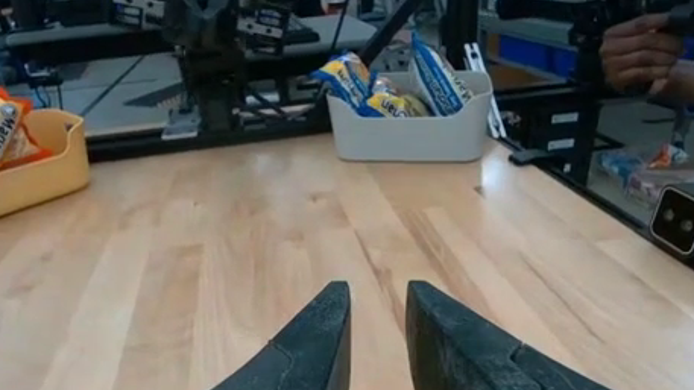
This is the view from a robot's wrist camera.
**What's the distance from my viewpoint to pixel x=514, y=245 in centimetres? Just the number.**
41.7

**Depth to pixel x=354, y=91, please. (Unit: centimetres) Just the number.**
60.4

**Distance of pixel x=240, y=226 relative to pixel x=339, y=191 in centimetres? Just the number.**
11.8

**Compare the depth of pixel x=339, y=191 and pixel x=504, y=40; which is closer to the camera?**
pixel x=339, y=191

**Does pixel x=73, y=367 fall at a range of less than 49 centimetres from the camera?**
Yep.

**Camera-to-pixel x=562, y=225 range in centimetres? Just the number.**
44.2

**What is the distance between the camera and pixel x=240, y=226 in centimetres? Just the number.**
47.7

